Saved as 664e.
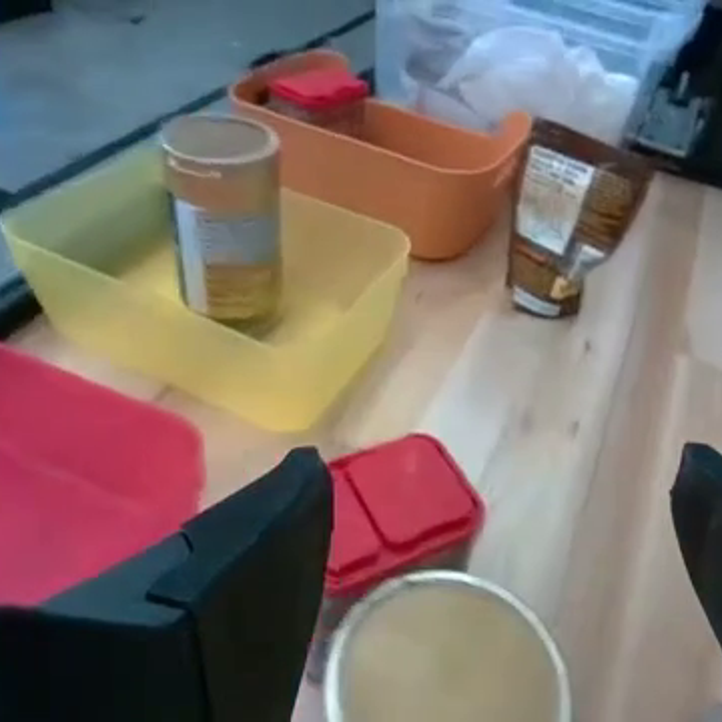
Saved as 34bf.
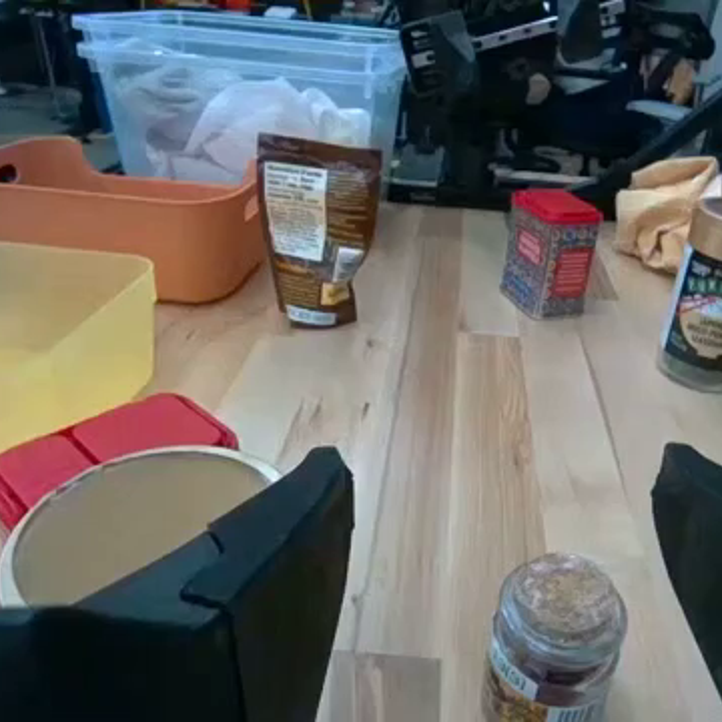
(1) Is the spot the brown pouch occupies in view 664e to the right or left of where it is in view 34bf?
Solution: Right.
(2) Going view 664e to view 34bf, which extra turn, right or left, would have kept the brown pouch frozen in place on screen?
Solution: Left.
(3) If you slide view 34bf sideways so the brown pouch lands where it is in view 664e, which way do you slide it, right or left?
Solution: Right.
